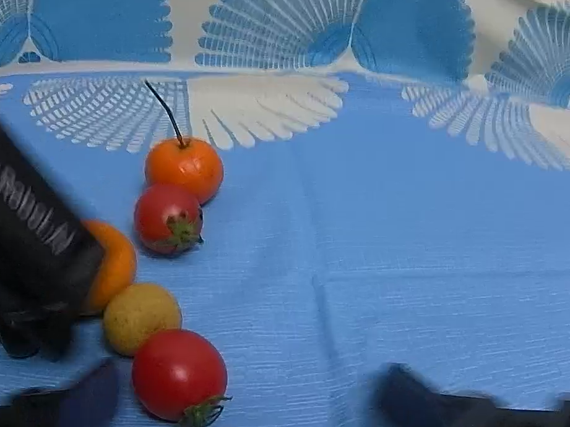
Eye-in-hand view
- how wide the red tomato near (177, 370) is?
A: 1.9 cm
B: 1.1 cm
C: 5.5 cm
D: 3.2 cm
- D
- Which has the larger depth value, the red tomato near (177, 370) or the blue cloth near (369, 239)?
A: the blue cloth
B: the red tomato
- A
- Q: distance between the red tomato near (177, 370) and the blue cloth near (369, 239)?
A: 42.1 cm
B: 11.9 cm
C: 22.4 cm
- B
